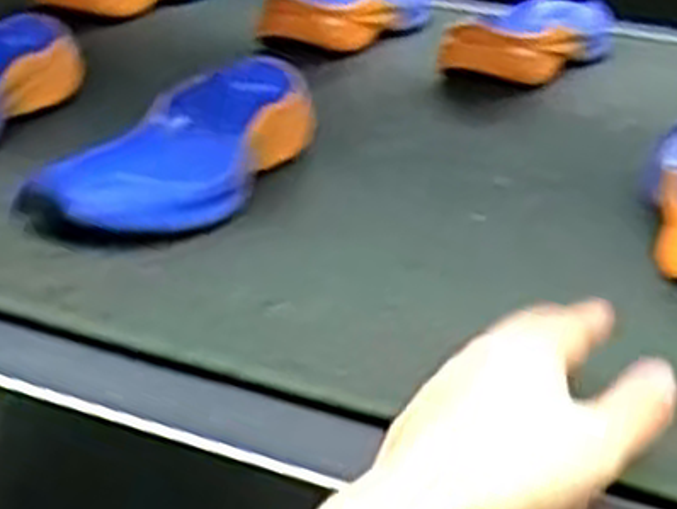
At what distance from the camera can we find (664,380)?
1.435 feet

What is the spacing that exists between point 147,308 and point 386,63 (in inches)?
17.97

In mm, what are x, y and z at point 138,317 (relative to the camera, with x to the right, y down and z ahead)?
(-86, 27, 569)

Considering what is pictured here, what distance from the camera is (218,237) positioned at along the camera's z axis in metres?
0.668

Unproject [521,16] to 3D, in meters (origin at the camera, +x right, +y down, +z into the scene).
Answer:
(0.148, -0.193, 1.041)

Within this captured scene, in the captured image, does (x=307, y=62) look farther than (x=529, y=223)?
Yes

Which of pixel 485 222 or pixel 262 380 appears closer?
pixel 262 380

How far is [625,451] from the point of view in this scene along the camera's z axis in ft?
1.353

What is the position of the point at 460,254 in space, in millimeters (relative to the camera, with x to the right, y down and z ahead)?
(62, 0, 653)

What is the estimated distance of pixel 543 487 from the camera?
0.391 metres

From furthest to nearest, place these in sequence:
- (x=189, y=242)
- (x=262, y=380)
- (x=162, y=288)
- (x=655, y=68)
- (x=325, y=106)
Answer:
(x=655, y=68) → (x=325, y=106) → (x=189, y=242) → (x=162, y=288) → (x=262, y=380)

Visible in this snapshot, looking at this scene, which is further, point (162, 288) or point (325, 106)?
point (325, 106)

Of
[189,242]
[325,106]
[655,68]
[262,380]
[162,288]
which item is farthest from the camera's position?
[655,68]

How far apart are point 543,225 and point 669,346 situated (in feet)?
0.464

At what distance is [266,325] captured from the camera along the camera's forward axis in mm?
571

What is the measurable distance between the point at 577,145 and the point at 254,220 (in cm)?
24.2

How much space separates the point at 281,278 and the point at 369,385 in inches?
4.19

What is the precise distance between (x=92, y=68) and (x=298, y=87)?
0.525 ft

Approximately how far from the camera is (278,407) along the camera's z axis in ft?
1.709

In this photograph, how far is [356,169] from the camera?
0.773 meters

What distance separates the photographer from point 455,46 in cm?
91.7

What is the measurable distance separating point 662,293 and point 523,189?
155 mm

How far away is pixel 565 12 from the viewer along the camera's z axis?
3.478 ft
